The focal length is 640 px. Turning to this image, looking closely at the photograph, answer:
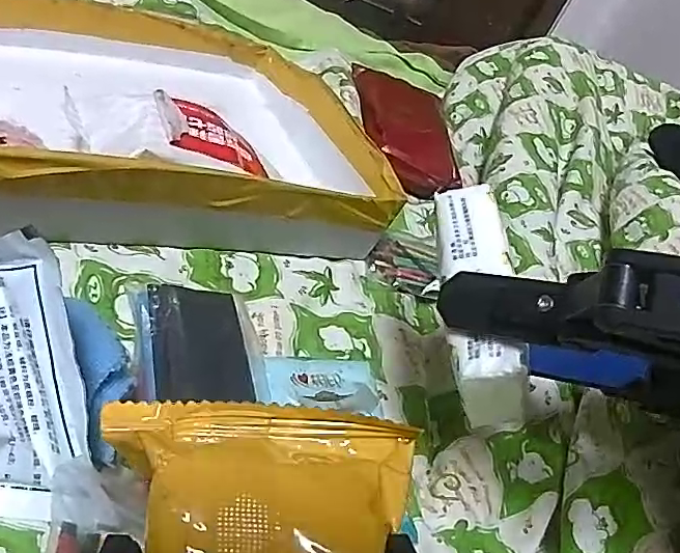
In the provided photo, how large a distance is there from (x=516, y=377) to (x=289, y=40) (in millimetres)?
412

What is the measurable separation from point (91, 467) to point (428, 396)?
0.552ft

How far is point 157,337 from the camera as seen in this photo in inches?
7.96

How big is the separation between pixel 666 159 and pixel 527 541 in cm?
34.9

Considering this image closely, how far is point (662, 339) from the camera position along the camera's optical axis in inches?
5.30

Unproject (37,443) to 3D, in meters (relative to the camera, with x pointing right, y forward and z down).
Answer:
(-0.082, 0.155, 0.044)

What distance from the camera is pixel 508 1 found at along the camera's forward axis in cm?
119.1

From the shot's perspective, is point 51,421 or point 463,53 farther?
point 463,53

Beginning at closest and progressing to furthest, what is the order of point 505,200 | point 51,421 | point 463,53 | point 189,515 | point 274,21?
point 189,515 → point 51,421 → point 505,200 → point 274,21 → point 463,53

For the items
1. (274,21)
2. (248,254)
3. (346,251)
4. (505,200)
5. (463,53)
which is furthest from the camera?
(463,53)

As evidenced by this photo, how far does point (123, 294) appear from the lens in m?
0.24

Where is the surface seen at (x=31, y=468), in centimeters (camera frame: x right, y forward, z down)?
(-8.6, 15.7, 5.2)

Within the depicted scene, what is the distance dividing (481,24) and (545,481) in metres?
1.16

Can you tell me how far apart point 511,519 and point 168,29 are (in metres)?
0.35

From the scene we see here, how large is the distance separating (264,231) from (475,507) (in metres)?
0.15

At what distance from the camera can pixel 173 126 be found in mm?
268

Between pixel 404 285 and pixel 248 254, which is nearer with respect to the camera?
pixel 248 254

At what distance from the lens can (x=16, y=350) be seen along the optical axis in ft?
0.49

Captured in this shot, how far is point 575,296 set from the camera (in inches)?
6.50

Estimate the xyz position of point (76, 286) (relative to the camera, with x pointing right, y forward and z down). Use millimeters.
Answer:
(-100, 230, 2)

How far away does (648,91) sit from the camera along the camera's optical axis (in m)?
0.58

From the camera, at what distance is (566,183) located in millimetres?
432

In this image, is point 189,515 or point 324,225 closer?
point 189,515
